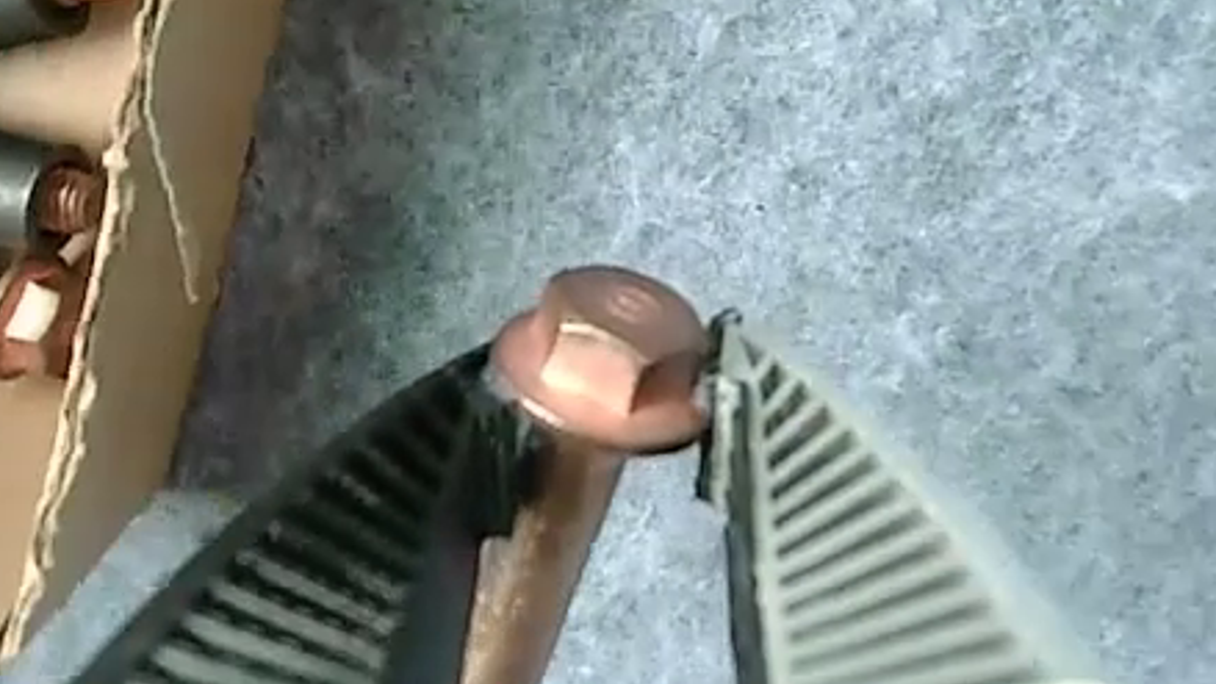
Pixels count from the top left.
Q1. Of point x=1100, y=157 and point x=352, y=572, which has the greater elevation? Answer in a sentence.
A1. Of point x=1100, y=157 and point x=352, y=572, point x=352, y=572 is higher.

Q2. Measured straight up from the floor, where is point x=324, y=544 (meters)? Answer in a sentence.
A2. Point x=324, y=544 is 0.094m above the floor.

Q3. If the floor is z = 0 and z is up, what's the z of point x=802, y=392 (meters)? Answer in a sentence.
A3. Point x=802, y=392 is 0.068m above the floor.

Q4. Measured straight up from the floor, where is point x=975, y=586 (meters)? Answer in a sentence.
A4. Relative to the floor, the height of point x=975, y=586 is 0.095m.

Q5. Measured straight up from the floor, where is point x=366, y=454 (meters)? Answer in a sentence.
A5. Point x=366, y=454 is 0.082m above the floor.

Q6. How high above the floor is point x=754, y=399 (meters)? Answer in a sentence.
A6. Relative to the floor, the height of point x=754, y=399 is 0.070m.

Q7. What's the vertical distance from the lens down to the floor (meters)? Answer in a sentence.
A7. The camera is 0.177m above the floor.

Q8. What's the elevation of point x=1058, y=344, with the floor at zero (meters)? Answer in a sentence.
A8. Measured up from the floor, point x=1058, y=344 is at 0.000m.

